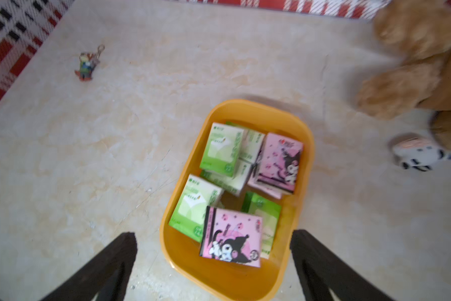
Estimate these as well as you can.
- the shallow yellow-orange plastic storage box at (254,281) left/right of gripper: Right
- fingertip approach offset of the pink pack at (232,230): 9.0 cm
- fingertip approach distance the shallow yellow-orange plastic storage box: 7.1 cm
- the pink pack at (232,230) lateral position vs fingertips: 2.7 cm to the right
- the shallow yellow-orange plastic storage box up/down offset (gripper frame): 16.9 cm down
